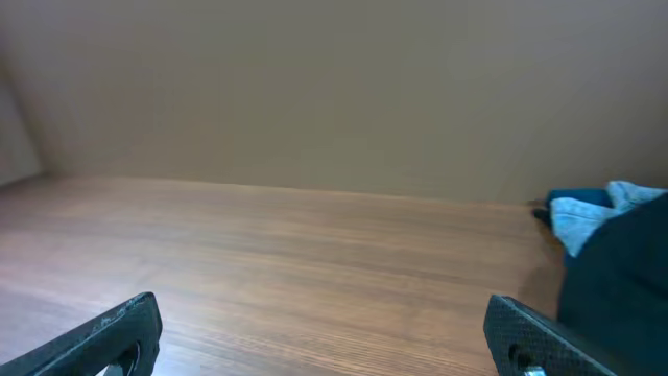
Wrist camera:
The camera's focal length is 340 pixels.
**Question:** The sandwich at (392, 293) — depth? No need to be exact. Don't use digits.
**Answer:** No sandwich in view.

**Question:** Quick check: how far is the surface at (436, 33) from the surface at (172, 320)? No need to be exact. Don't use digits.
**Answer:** Fifty-two centimetres.

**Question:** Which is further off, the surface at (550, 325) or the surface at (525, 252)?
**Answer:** The surface at (525, 252).

